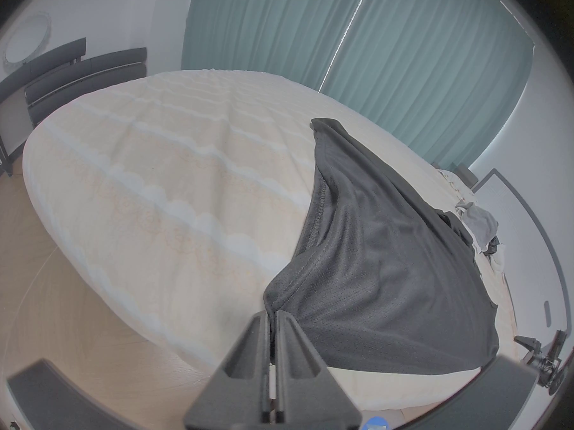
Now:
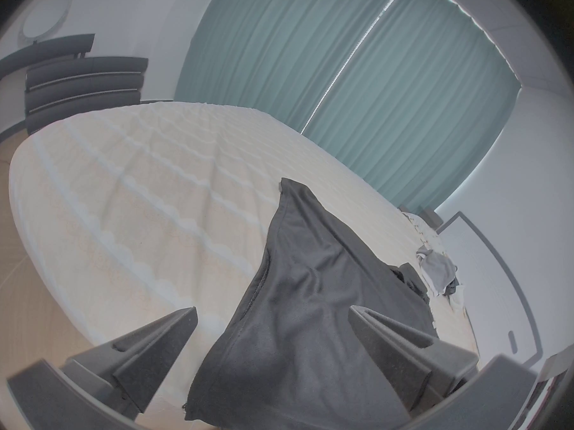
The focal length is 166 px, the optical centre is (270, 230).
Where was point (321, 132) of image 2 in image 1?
[340, 89]
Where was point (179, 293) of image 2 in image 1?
[196, 212]
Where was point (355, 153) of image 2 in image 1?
[379, 108]
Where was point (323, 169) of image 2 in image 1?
[348, 119]
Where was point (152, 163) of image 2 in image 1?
[165, 111]
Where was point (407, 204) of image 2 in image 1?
[439, 161]
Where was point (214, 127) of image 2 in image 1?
[226, 84]
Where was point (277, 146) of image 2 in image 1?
[295, 97]
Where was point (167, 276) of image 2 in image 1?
[181, 195]
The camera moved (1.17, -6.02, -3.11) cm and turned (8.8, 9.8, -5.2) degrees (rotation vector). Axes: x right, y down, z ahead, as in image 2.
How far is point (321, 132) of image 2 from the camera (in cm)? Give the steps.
Same point in image 1: (340, 89)
Lens distortion: too large to triangulate
Depth ≈ 142.0 cm
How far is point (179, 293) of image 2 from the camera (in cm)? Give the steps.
Same point in image 1: (196, 212)
Lens distortion: too large to triangulate
Depth ≈ 13.6 cm
